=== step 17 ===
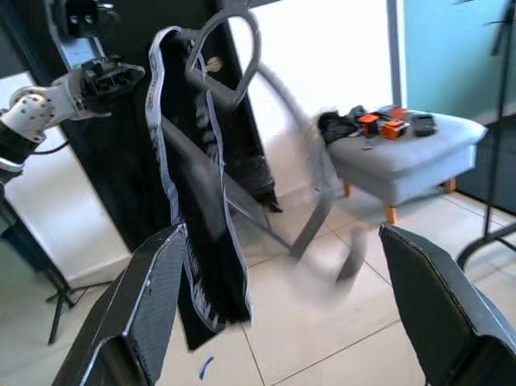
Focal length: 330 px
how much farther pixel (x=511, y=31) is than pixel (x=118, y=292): 73 centimetres.
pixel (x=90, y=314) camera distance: 7 centimetres.
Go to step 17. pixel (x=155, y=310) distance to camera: 8 centimetres.
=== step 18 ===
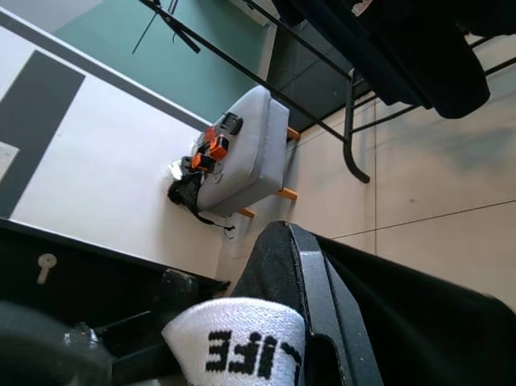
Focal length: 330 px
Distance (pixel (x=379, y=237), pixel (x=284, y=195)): 51 centimetres.
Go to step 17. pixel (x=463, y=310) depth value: 7 centimetres.
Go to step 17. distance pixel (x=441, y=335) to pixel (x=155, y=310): 7 centimetres.
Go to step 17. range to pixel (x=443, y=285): 7 centimetres.
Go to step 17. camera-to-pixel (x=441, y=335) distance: 7 centimetres.
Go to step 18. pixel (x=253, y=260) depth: 9 centimetres.
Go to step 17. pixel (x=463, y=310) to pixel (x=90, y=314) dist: 8 centimetres.
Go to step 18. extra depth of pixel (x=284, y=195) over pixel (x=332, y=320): 137 centimetres.
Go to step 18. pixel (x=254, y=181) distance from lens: 130 centimetres.
